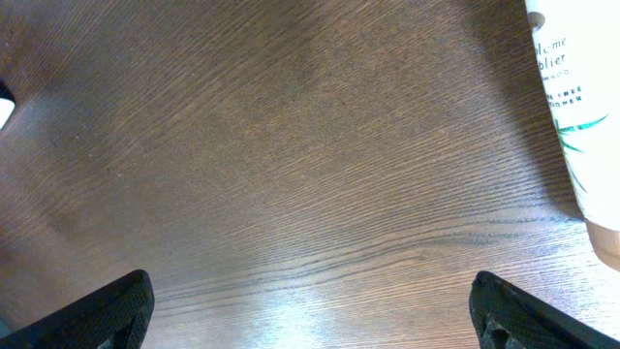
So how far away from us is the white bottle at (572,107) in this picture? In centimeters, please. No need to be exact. About 13 cm
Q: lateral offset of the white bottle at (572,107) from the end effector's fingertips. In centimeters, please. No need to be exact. Right 11 cm
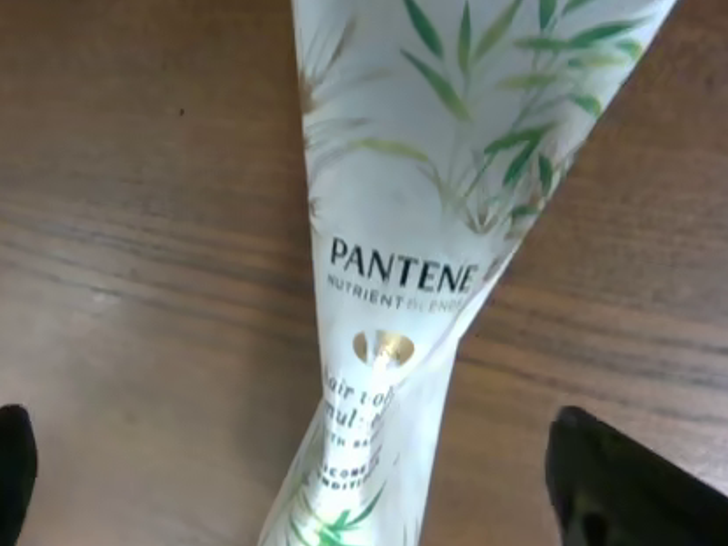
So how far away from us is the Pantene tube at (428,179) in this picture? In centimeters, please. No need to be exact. About 11 cm
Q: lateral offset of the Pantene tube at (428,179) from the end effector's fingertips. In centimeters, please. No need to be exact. Right 3 cm
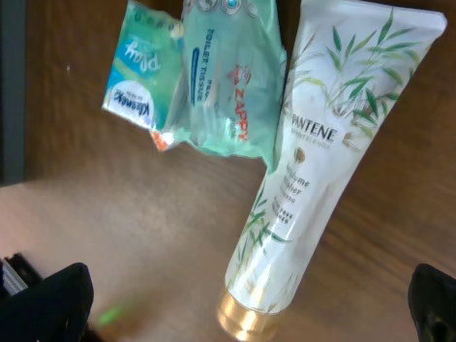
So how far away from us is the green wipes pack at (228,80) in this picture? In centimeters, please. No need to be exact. About 18 cm
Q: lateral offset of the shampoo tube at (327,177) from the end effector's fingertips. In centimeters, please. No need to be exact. Right 4 cm
